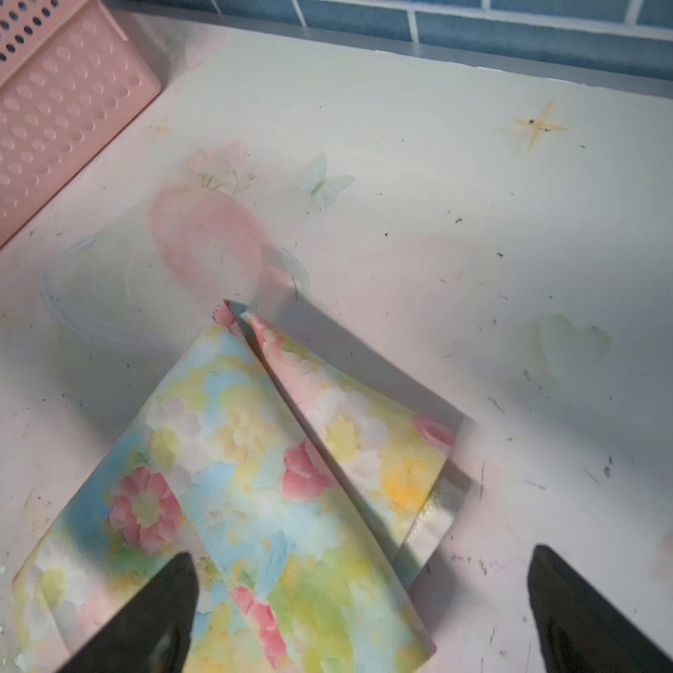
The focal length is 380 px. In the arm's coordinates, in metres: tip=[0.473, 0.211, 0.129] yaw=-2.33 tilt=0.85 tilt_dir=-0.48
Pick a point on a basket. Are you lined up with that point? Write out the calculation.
Basket: at (5, 87)
Going straight down, the gripper lands at: (412, 532)
Offset right in the image ≈ -0.300 m
Offset up in the image ≈ 0.306 m
Image right, in the arm's axes = (cos(yaw), sin(yaw)) = (cos(-2.33), sin(-2.33)) = (-0.688, -0.725)
Image up, in the arm's axes = (-sin(yaw), cos(yaw)) = (0.725, -0.688)
Move = offset right * image right + offset up * image up = -0.300 * (-0.688, -0.725) + 0.306 * (0.725, -0.688) = (0.428, 0.007) m
New position = tip + move = (0.473, 0.211) + (0.428, 0.007) = (0.901, 0.218) m
Distance to move = sqrt(0.428^2 + 0.007^2) = 0.428 m
Lined up (within 0.02 m)? 0.428 >= 0.02, so no
